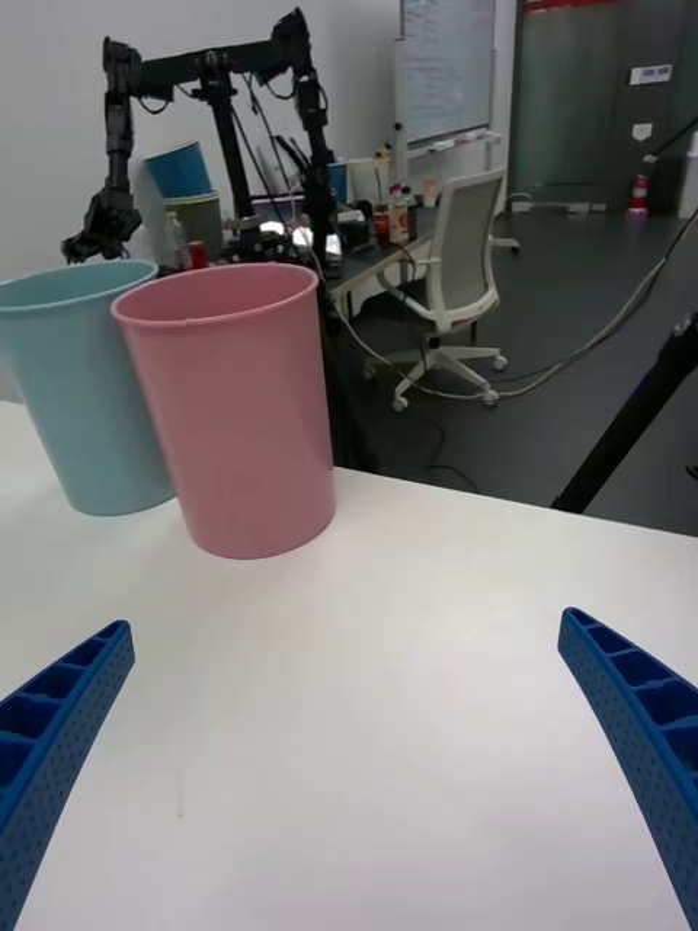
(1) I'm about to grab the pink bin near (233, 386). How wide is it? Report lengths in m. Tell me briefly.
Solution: The physical width of the pink bin near (233, 386) comes out to 0.14 m.
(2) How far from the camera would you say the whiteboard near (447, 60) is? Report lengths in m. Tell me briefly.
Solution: The whiteboard near (447, 60) appears at a camera distance of 3.39 m.
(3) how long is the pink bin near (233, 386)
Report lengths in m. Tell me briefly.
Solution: A ruler laid along the pink bin near (233, 386) would read about 0.26 m.
